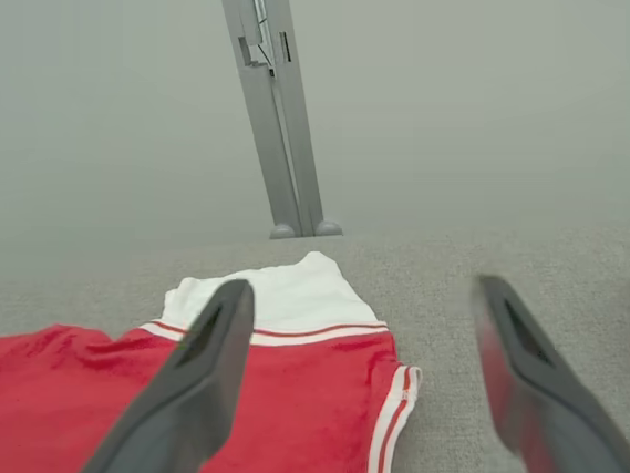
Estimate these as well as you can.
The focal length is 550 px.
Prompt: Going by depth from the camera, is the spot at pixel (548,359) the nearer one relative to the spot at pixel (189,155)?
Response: yes

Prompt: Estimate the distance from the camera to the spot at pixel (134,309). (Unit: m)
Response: 0.410 meters

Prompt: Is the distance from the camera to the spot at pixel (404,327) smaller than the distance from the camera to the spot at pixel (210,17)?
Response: yes

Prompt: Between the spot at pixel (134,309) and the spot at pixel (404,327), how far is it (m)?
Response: 0.202 meters

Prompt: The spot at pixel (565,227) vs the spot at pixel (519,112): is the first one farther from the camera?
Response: no

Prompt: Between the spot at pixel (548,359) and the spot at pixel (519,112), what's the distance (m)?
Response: 0.655 meters

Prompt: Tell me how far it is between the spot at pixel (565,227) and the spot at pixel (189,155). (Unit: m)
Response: 0.522 meters

